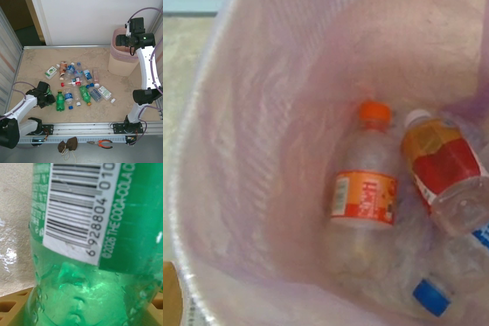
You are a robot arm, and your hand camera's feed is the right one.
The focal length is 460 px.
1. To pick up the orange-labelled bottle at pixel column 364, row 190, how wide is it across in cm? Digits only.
5.4
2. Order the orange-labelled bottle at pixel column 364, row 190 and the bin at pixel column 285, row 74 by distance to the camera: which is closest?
bin
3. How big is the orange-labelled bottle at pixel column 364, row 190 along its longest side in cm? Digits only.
16.2
